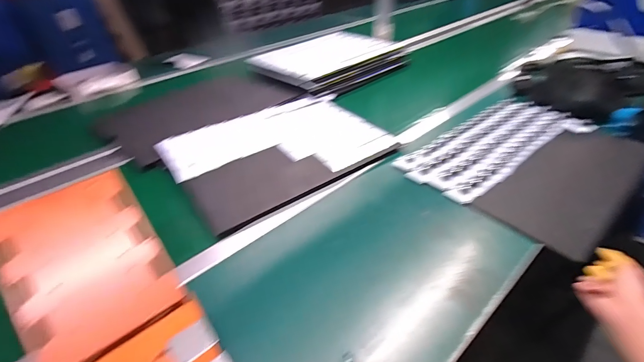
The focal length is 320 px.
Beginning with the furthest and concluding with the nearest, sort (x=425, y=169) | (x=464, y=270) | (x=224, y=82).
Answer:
(x=224, y=82) → (x=425, y=169) → (x=464, y=270)

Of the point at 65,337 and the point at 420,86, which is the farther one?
the point at 420,86

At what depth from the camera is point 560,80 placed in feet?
3.07

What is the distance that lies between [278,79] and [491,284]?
0.83m

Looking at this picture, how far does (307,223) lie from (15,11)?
6.668 ft

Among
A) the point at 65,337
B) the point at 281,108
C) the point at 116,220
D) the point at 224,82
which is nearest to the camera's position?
the point at 65,337

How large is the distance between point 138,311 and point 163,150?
0.42m

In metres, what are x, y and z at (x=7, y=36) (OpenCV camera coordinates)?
(-1.599, -0.733, 1.642)

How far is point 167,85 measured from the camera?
3.300ft

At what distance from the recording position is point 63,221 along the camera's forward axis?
17.25 inches

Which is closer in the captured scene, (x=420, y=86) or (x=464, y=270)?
(x=464, y=270)

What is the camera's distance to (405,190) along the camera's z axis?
67.8cm

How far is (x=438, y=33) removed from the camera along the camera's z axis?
1.30m

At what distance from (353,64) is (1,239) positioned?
0.95 m

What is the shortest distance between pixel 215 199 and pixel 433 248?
421 mm

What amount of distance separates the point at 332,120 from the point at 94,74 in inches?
36.12

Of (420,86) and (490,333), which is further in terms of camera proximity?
(420,86)

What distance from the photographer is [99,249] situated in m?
0.44

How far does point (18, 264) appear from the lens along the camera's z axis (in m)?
0.40

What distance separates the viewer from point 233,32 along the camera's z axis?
2.28 meters

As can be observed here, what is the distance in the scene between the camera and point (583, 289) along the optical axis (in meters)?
0.50

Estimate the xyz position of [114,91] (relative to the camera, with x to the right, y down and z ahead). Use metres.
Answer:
(-0.726, -0.314, 1.128)

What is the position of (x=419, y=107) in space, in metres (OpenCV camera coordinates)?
(0.562, -0.425, 1.874)
